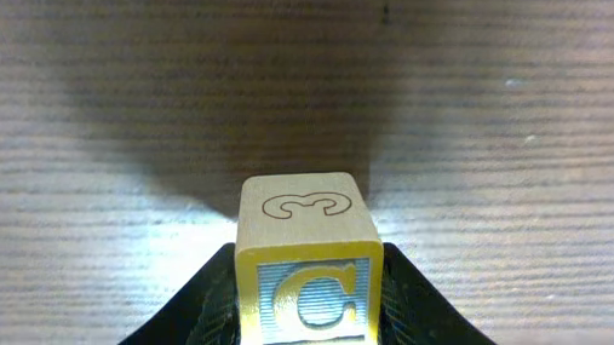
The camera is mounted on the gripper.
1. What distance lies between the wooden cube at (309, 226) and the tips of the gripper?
The gap is 21 mm.
